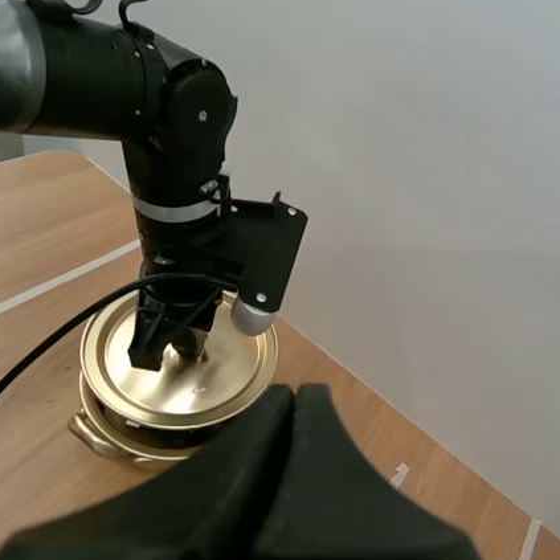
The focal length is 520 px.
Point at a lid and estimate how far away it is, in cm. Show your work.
Pixel: (192, 393)
Edges: (82, 363), (276, 360)
Size in pixels = √((276 − 82)² + (363 − 360)²) = 194 px
Actual size ≈ 16.8 cm
Depth = focal length × actual size / size in pixels = 520 × 16.8 / 194 = 45.0 cm
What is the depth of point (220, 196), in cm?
34.4
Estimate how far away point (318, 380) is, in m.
0.635
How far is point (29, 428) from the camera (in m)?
0.474
